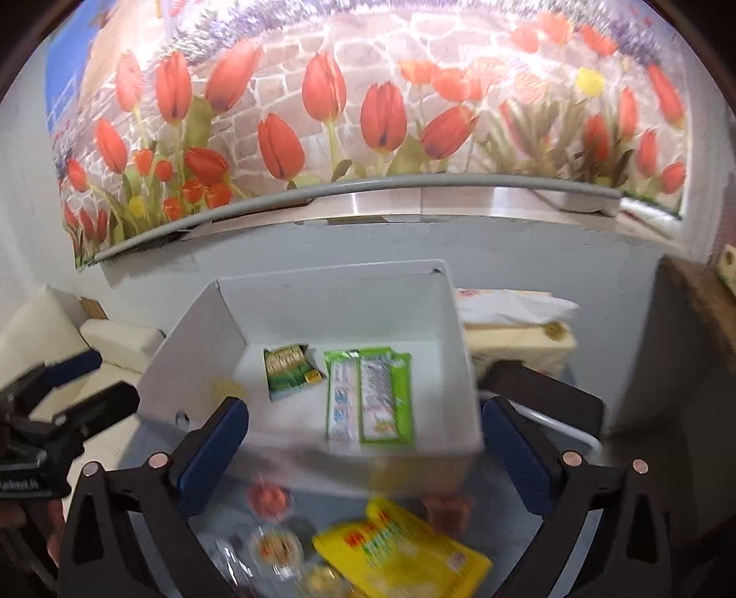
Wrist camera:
From the camera's point of view, is pixel [543, 345] or pixel [190, 119] farther away?
=> It would be pixel [190, 119].
Can you tell if pixel [156, 310] is more than 2 meters away from the camera? True or false?
=> False
Pixel [359, 501] vs pixel [603, 378], which is nearer the lens?
=> That's pixel [359, 501].
Distance of pixel [508, 227] from the lens? (Unit: metres)
=> It's 0.352 meters away.
how far pixel [305, 126] from pixel [190, 119]
(Unit: metres)
=> About 0.191 meters, straight-line.
Given 0.5 meters, is pixel [305, 126] nearer the camera than that? True or false?
=> True
